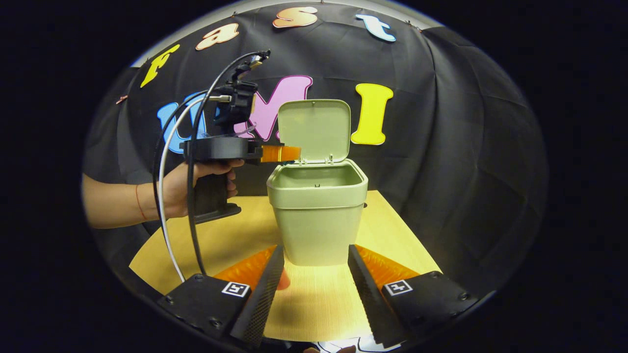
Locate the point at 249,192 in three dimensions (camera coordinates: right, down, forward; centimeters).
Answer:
(-34.4, 6.3, 79.3)

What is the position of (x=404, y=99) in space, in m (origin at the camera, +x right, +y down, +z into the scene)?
(0.387, -0.401, 0.504)

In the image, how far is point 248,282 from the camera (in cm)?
7.7

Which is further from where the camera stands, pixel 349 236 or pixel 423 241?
pixel 423 241

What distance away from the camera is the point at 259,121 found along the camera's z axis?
0.541m

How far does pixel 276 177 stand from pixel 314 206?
12.6cm

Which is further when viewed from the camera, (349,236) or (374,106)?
(374,106)

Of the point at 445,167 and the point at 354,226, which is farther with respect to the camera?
the point at 445,167

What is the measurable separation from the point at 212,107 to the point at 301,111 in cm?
41.7

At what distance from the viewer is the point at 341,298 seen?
0.267 metres

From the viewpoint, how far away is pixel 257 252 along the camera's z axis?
0.440m

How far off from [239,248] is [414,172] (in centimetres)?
88.2

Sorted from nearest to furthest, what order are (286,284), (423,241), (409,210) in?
(286,284) < (423,241) < (409,210)

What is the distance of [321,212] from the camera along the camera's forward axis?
0.286 m

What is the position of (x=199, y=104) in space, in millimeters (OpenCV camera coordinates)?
(-478, -370, 443)

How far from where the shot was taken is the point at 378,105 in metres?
0.519

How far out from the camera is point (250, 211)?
0.679m

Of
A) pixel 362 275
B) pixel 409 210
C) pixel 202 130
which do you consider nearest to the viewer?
pixel 362 275

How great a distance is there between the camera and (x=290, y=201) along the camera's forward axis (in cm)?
27.8

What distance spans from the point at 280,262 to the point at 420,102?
80.9cm

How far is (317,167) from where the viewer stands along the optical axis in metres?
0.460

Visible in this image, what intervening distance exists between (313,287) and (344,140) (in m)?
0.448

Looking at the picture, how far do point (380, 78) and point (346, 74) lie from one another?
0.477 feet
